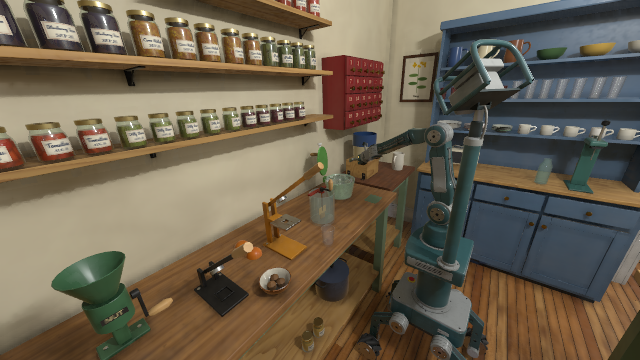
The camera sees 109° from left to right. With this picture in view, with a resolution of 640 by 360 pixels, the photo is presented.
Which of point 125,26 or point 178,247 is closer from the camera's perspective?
point 125,26

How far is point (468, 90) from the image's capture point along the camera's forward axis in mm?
770

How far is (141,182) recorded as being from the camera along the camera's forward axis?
34.91 inches

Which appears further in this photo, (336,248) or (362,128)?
(362,128)

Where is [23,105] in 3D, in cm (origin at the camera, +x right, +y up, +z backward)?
(-81.6, 20.5, -63.3)

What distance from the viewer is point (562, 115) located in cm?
179.7

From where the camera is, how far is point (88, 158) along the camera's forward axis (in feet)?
2.057

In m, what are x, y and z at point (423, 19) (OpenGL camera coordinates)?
(0.976, 1.513, -2.169)

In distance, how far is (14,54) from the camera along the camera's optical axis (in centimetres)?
50.3

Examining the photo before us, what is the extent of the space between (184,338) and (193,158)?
681 millimetres

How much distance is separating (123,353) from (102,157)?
56.7cm

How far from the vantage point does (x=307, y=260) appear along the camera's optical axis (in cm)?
100.5

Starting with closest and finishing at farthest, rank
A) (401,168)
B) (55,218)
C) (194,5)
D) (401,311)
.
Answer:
(55,218) < (194,5) < (401,311) < (401,168)

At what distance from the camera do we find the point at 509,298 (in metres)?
1.808

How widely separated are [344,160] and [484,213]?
4.131 feet

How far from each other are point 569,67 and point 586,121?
425mm

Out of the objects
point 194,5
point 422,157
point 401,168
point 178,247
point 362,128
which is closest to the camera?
point 194,5

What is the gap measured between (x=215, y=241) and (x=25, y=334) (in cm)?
61.5

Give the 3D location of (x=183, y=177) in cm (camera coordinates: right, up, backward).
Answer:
(-59.7, 1.1, -100.7)

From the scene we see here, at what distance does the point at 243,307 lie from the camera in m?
0.794

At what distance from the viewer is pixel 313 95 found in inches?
62.65

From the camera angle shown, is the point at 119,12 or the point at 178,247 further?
the point at 178,247

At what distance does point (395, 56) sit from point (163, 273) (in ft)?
8.694
